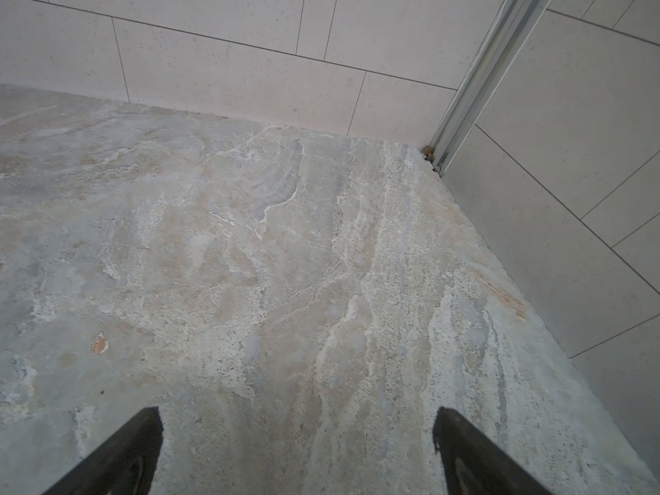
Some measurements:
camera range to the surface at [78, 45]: 316 mm.
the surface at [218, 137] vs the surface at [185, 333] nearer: The surface at [185, 333].
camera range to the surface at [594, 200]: 300 mm.
